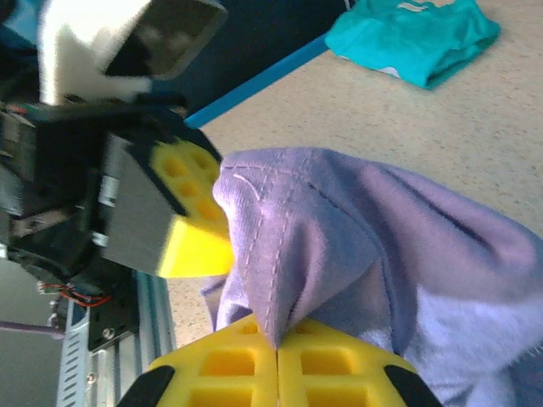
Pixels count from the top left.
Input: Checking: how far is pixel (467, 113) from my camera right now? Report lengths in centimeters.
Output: roughly 40.1 centimeters
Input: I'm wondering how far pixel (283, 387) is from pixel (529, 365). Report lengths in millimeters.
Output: roughly 246 millimeters
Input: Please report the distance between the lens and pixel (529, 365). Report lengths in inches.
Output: roughly 8.6 inches
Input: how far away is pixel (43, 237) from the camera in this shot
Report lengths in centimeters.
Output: roughly 35.8 centimeters
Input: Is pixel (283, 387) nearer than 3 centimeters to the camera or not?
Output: no
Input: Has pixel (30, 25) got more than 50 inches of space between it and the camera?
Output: no
